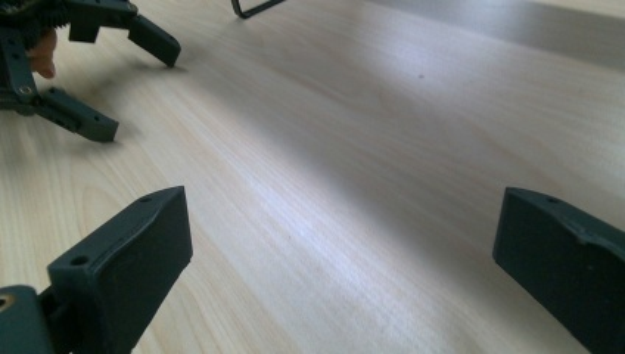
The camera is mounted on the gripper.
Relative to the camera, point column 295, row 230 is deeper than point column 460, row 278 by 2.7 centimetres.
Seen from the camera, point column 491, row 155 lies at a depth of 15.3 centimetres.
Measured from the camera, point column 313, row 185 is 16.1 centimetres away.
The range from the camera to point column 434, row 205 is 14.1 centimetres.
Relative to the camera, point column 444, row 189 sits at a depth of 14.5 centimetres.
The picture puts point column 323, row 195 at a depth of 15.7 centimetres.
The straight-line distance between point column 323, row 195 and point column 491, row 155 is 8.3 centimetres.
